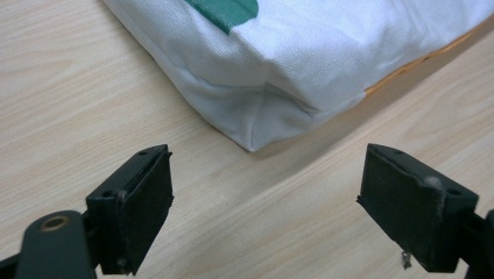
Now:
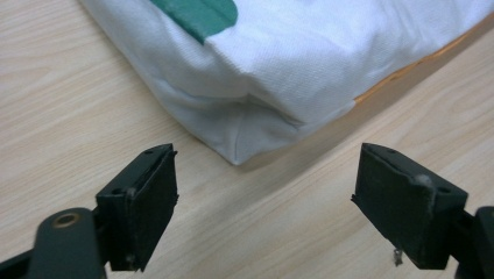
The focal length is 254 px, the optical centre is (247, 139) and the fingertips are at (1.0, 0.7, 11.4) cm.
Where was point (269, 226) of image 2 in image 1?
[283, 209]
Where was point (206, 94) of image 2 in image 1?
[227, 82]
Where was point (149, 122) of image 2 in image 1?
[168, 112]
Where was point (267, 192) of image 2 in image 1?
[280, 178]
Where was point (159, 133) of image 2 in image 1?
[177, 122]
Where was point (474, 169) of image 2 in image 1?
[480, 159]
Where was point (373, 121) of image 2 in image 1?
[382, 113]
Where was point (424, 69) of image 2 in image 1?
[432, 64]
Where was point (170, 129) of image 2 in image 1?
[188, 119]
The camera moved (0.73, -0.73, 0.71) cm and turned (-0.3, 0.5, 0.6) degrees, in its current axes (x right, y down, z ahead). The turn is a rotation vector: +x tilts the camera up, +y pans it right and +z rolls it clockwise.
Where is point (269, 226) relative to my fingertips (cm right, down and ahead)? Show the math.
Same point in image 1: (283, 209)
Lens distortion: small
Corrected for the turn = (283, 209) rotated by (0.3, -0.5, -0.6) degrees = (281, 207)
Shift in y = 207 - 226 = -19 px
Pixels from centre = 207 - 139 = 68 px
Depth = (focal length × move down - pixels from centre × move ahead) / shift = (254 × (-0.73) - 68 × 0.71) / (-19) = (-185.42 - 48.28) / (-19) = -233.7 / (-19) = 12.3 cm
Right of the camera = (x - centre x) × depth / focal length = (269 - 247) × 12.3 / 254 = 1.1 cm
Down from the camera = (y - centre y) × depth / focal length = (226 - 139) × 12.3 / 254 = 4.2 cm
From the fingertips = (right, down, depth) - fingertips = (1.1, 4.2, 12.3) - (1.0, 0.7, 11.4) = (0.1, 3.5, 0.9) cm
If I closed now, would that point be between the fingertips? no
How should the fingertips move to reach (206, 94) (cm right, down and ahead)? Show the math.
Same point in image 1: (227, 82)
Lens distortion: small
Corrected for the turn = (227, 82) rotated by (0.3, -0.5, -0.6) degrees = (224, 81)
Shift in x = 224 - 206 = 18 px
Pixels from centre = 224 - 247 = -23 px
Depth = (focal length × move right - pixels from centre × move ahead) / shift = (254 × 0.73 - (-23) × 0.71) / 18 = (185.42 - (-16.33)) / 18 = 201.75 / 18 = 11.2 cm
Right of the camera = (x - centre x) × depth / focal length = (206 - 247) × 11.2 / 254 = -1.8 cm
Down from the camera = (y - centre y) × depth / focal length = (94 - 139) × 11.2 / 254 = -2.0 cm
From the fingertips = (right, down, depth) - fingertips = (-1.8, -2.0, 11.2) - (1.0, 0.7, 11.4) = (-2.8, -2.7, -0.2) cm
If I closed now, would that point be between the fingertips? no
